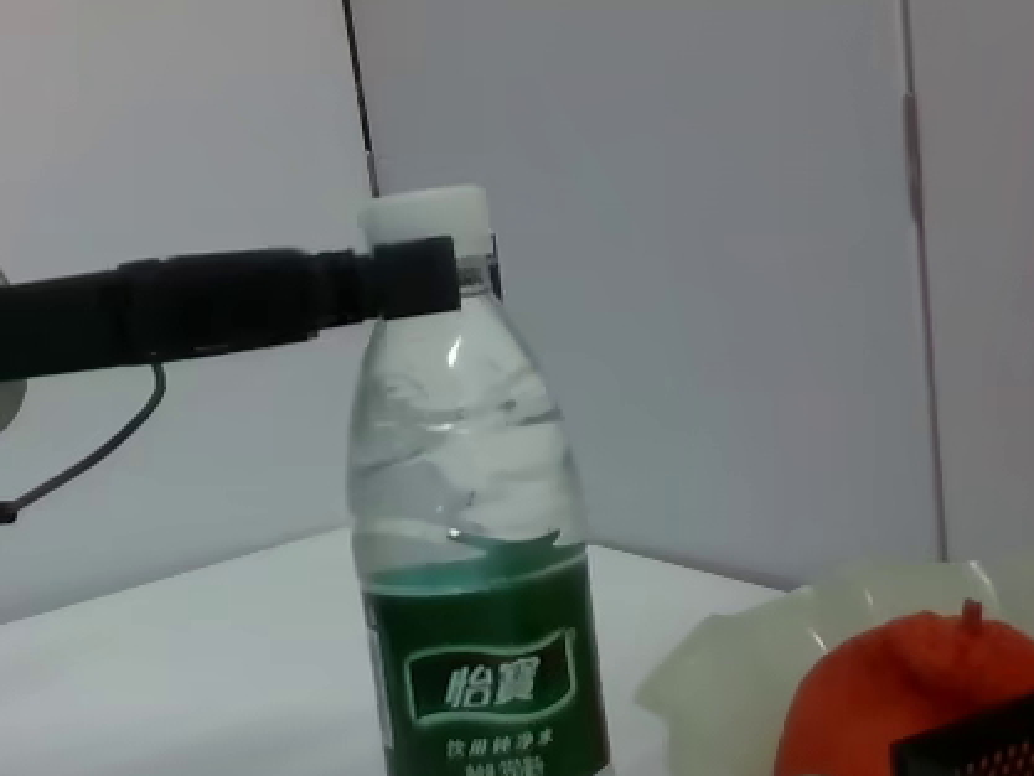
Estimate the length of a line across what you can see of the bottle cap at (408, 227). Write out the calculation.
Physical span ≈ 3.1 cm
Endpoints: (363, 231), (489, 220)
Span in pixels = √((489 − 363)² + (231 − 220)²) = 126 px
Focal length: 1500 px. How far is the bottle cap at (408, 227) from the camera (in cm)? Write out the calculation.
Depth = focal length × physical span ÷ span in pixels = 1500 × 3.1 ÷ 126 = 36.9 cm
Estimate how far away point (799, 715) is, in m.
0.425
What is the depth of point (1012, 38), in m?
0.522
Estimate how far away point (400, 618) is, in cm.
37.9
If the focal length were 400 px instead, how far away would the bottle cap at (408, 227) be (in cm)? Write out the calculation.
Depth = focal length × physical span ÷ span in pixels = 400 × 3.1 ÷ 126 = 9.8 cm
